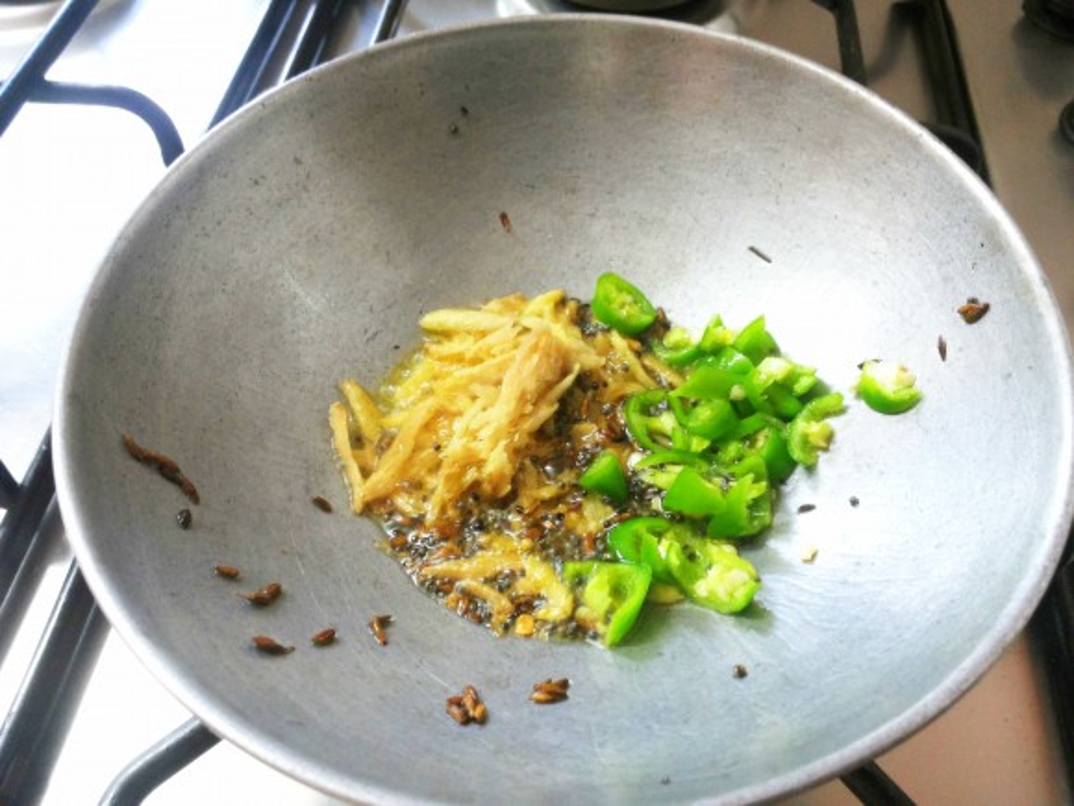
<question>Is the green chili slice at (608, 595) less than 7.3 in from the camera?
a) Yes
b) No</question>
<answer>b)</answer>
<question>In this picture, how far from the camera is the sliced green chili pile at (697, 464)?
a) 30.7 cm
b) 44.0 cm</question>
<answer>a)</answer>
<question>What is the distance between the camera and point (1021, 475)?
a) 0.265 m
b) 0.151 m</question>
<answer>a)</answer>
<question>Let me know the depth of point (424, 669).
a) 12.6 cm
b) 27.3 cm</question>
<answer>b)</answer>
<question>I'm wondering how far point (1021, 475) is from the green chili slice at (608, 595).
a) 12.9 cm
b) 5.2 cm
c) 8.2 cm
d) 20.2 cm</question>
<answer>c)</answer>
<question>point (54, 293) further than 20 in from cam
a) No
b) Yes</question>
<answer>a)</answer>
